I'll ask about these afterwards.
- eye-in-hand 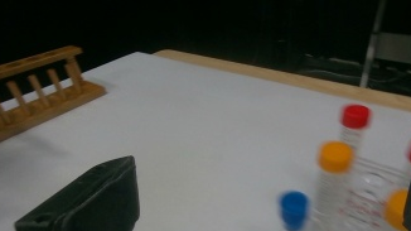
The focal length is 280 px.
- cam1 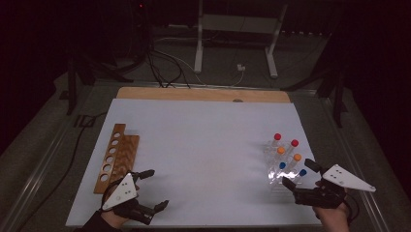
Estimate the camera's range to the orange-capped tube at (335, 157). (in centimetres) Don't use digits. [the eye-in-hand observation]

Seventeen centimetres.

